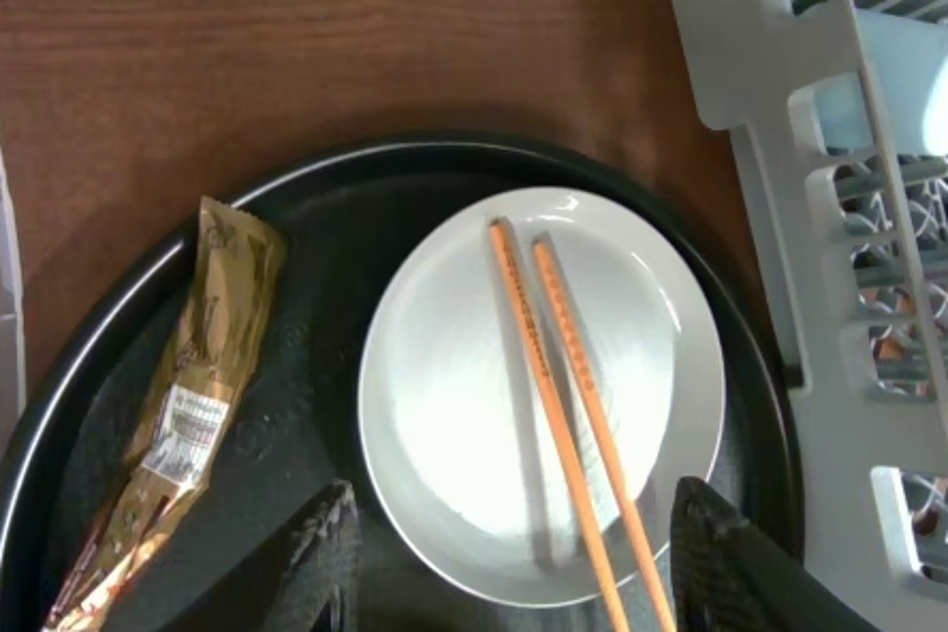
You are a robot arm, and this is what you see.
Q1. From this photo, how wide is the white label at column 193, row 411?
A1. 1.9 cm

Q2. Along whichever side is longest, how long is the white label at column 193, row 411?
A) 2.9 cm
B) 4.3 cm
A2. A)

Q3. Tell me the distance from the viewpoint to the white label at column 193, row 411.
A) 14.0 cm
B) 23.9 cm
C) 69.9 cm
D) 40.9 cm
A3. B)

